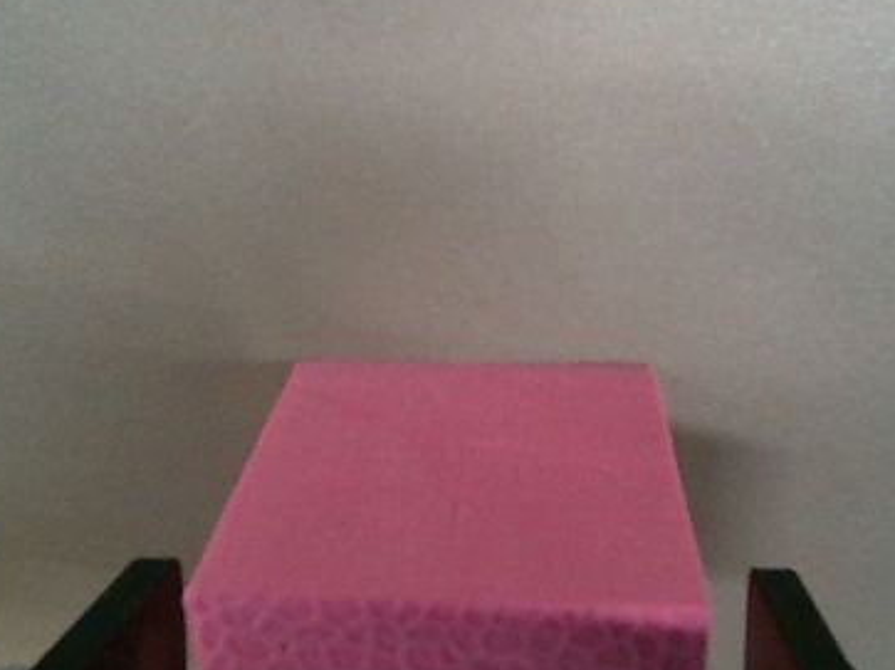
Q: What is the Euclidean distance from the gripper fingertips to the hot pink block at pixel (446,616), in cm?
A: around 6.4 cm
